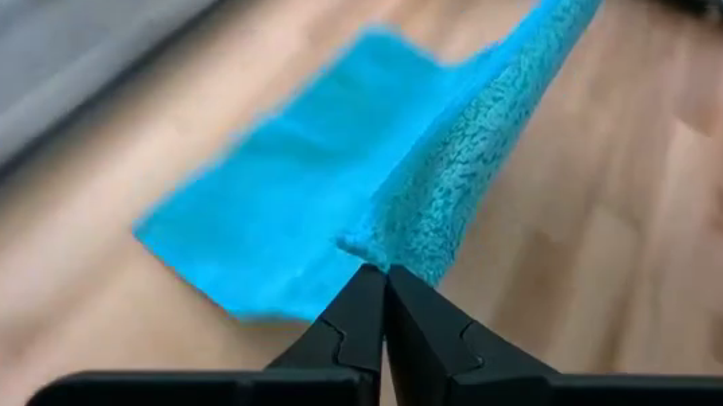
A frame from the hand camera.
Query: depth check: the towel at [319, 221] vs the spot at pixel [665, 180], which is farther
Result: Probably the spot at pixel [665, 180].
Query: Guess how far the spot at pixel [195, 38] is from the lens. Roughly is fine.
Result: Looks like 380 mm.
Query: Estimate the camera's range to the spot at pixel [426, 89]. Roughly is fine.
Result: Its depth is about 384 mm.
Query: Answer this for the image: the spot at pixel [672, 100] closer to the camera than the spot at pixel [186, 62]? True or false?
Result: false
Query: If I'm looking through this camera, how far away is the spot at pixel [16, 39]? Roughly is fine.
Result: 350 mm or so.
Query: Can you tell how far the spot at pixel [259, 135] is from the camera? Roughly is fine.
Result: About 329 mm from the camera.
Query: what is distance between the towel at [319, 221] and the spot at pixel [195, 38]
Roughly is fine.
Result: About 210 mm apart.
